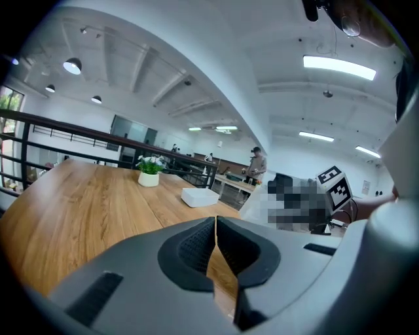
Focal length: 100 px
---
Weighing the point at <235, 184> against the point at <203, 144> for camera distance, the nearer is the point at <235, 184>.
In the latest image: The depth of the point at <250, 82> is 2.0 meters.
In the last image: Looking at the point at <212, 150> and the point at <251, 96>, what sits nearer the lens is the point at <251, 96>.
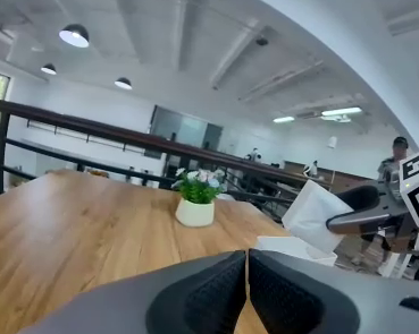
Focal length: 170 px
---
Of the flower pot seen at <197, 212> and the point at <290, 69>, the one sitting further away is the point at <290, 69>.
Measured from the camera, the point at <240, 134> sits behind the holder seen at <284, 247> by 6.7 meters.
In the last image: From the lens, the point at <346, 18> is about 1.1 meters away.
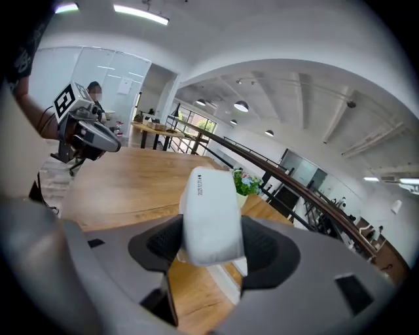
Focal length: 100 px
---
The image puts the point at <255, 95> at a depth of 4.1 meters.
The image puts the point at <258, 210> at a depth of 0.5 meters.
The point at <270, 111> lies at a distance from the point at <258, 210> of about 6.4 meters.
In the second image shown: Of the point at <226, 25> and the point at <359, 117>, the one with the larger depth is the point at <359, 117>.
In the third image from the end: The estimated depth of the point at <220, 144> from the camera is 1.9 meters.
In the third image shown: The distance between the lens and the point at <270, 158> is 6.1 meters.
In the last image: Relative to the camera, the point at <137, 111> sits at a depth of 4.4 meters.
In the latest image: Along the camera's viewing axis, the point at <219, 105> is 5.9 meters out.
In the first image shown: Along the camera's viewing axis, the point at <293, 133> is 3.8 meters out.
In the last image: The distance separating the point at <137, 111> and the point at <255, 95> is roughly 6.3 meters.
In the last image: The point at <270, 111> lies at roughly 4.8 meters from the camera.
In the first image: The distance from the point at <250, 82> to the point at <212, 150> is 4.6 meters.
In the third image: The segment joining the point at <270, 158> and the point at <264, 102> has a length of 3.5 meters.
